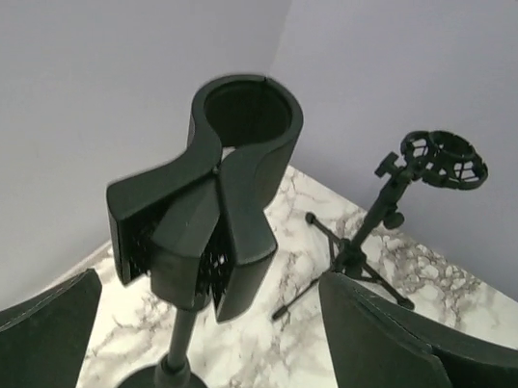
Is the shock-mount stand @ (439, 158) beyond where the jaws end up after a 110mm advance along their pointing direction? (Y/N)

Y

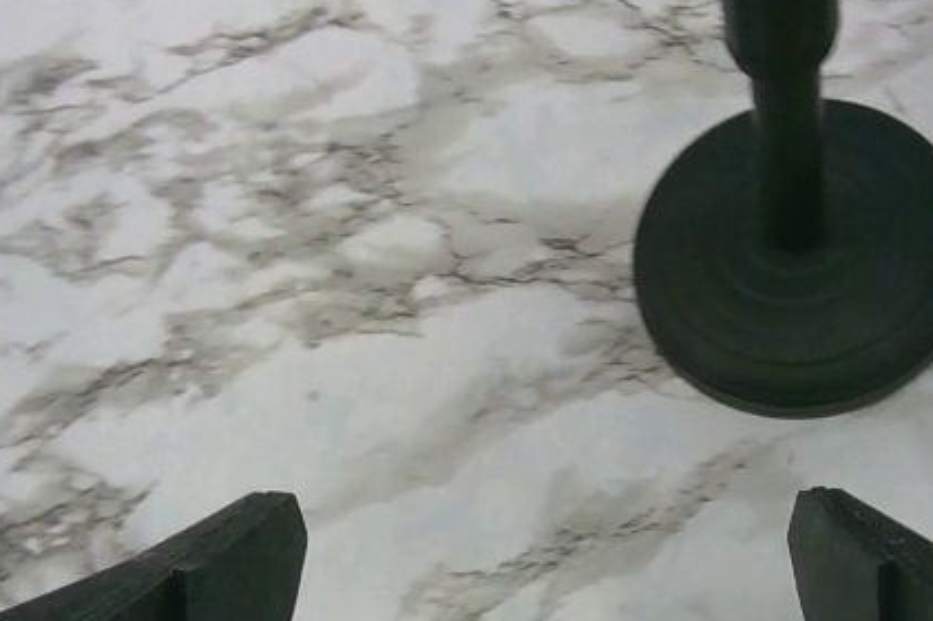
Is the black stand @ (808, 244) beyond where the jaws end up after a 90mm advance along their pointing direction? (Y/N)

Y

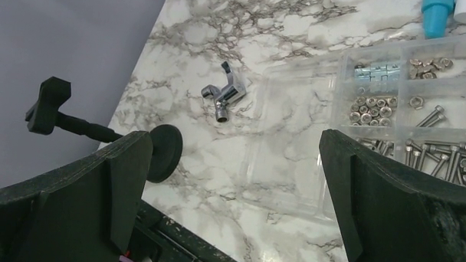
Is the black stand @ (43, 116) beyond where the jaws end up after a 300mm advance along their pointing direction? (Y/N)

N

